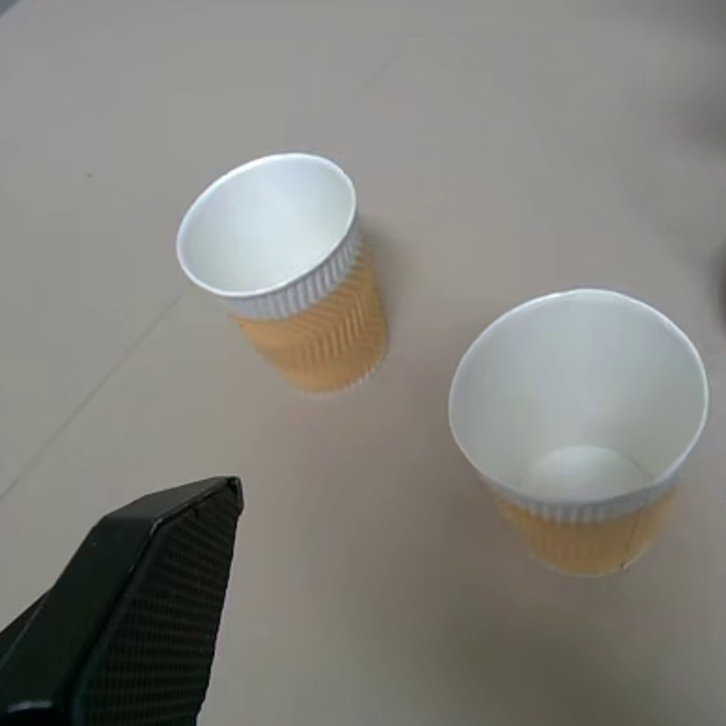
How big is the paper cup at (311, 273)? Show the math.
Physical size: about 9.8 cm
Edges: (222, 177), (383, 351)
Size in the image = sqrt((383 - 222)^2 + (351 - 177)^2) = 237 px
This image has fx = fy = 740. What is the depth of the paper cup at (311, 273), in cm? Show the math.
Distance = focal length * physical size / size in the image = 740 * 9.8 / 237 = 30.6 cm
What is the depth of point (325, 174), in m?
0.285
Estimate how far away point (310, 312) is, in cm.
27.0
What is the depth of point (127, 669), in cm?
6.6
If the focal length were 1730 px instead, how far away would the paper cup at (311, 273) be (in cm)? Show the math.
Distance = focal length * physical size / size in the image = 1730 * 9.8 / 237 = 71.5 cm
